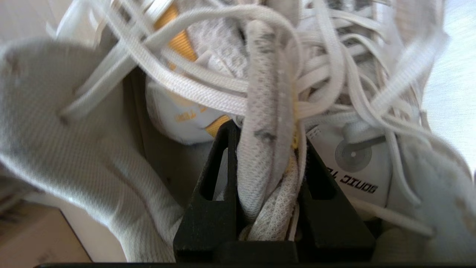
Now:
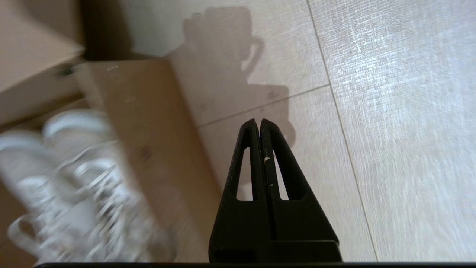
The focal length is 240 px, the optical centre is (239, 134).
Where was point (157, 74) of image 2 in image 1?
out of view
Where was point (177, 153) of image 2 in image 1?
out of view
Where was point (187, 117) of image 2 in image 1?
out of view
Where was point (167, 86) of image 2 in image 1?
out of view
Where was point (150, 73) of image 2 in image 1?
out of view
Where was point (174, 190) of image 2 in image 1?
out of view
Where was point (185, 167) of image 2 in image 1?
out of view
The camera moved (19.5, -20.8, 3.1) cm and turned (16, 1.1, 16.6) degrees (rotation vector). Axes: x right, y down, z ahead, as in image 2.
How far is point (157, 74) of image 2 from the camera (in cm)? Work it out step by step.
Same point in image 1: out of view, so can't triangulate
Depth by eye ≈ 23.7 cm
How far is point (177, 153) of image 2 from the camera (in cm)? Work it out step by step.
Same point in image 1: out of view, so can't triangulate
Depth by eye ≈ 22.6 cm
